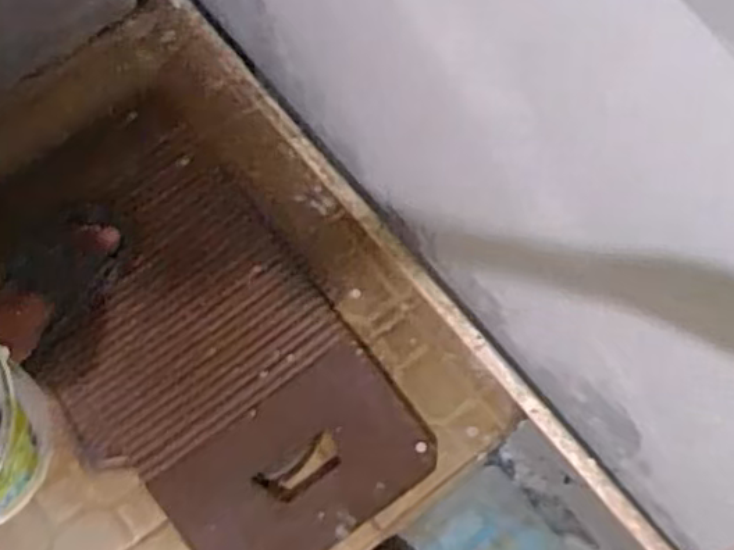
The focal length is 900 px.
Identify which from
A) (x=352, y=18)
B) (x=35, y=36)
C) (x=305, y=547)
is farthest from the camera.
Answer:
(x=35, y=36)

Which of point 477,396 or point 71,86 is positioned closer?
point 477,396

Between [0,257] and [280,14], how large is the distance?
49.8 cm

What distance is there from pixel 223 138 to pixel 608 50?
0.79 meters

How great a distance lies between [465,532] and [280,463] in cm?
35.8

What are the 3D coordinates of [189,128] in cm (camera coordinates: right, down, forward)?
(-25.8, -21.4, 129.0)

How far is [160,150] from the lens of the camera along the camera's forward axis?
1.28 metres

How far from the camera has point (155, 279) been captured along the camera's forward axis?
47.53 inches

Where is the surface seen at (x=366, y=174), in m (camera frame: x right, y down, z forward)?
(-0.001, -0.128, 1.141)

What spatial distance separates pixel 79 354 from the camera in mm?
1180

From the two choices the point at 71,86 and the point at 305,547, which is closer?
the point at 305,547

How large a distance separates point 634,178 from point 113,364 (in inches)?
30.35

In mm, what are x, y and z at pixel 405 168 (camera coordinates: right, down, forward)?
(44, -124, 1053)

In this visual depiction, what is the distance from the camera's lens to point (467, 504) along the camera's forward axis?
137.3 centimetres

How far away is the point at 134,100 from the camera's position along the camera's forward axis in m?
1.31

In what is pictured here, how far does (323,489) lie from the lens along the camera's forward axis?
112.4 centimetres

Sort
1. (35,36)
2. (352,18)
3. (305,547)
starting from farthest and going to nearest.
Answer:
(35,36) → (305,547) → (352,18)

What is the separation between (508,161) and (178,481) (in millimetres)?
613

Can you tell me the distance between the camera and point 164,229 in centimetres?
124.0

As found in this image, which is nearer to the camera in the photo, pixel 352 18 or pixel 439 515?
pixel 352 18

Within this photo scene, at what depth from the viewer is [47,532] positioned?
43.71 inches

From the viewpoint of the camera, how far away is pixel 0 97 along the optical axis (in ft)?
4.34

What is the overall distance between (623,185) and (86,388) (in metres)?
0.78
